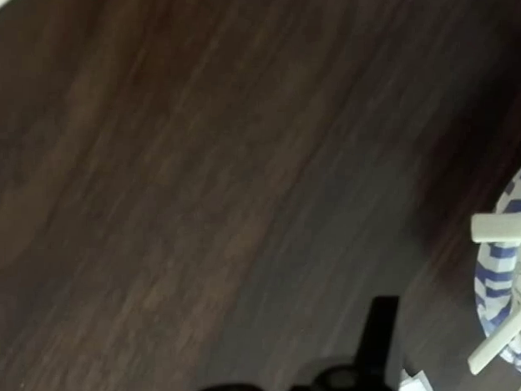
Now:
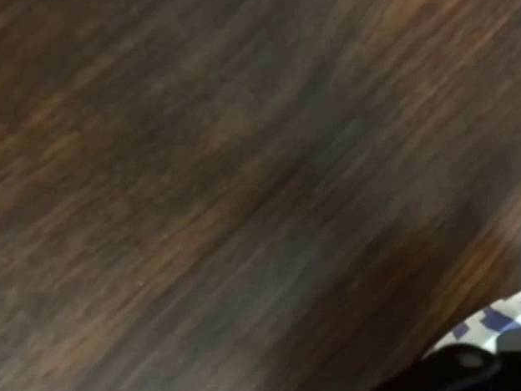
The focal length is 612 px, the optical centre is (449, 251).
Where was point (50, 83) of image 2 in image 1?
[180, 78]
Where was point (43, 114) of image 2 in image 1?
[183, 99]
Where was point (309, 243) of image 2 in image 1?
[375, 138]
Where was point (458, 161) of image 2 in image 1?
[483, 46]
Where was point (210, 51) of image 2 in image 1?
[269, 25]
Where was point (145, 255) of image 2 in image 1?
[267, 170]
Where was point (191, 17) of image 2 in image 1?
[250, 6]
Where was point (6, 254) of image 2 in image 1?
[189, 187]
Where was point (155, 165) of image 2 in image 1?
[256, 112]
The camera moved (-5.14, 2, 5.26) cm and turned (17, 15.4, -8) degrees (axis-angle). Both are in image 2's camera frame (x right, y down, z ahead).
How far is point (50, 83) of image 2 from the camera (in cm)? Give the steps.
Match in image 1: (180, 78)
Lens distortion: small
Without the rotation = (180, 78) rotated by (-17, -15.4, 8) degrees = (-8, 200)
Disparity in y = 200 - 83 = 117 px
Pixels from centre = 200 - 251 = -51 px
Depth = (focal length × move down - pixels from centre × move ahead) / disparity = (612 × 2 - (-51) × 5.26) / 117 = (1224 - (-268.26)) / 117 = 1492.26 / 117 = 12.8 cm
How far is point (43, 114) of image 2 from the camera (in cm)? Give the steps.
Match in image 1: (183, 99)
Lens distortion: small
Without the rotation = (183, 99) rotated by (-17, -15.4, 8) degrees = (-12, 222)
Disparity in y = 222 - 114 = 108 px
Pixels from centre = 222 - 251 = -29 px
Depth = (focal length × move down - pixels from centre × move ahead) / disparity = (612 × 2 - (-29) × 5.26) / 108 = (1224 - (-152.54)) / 108 = 1376.54 / 108 = 12.7 cm
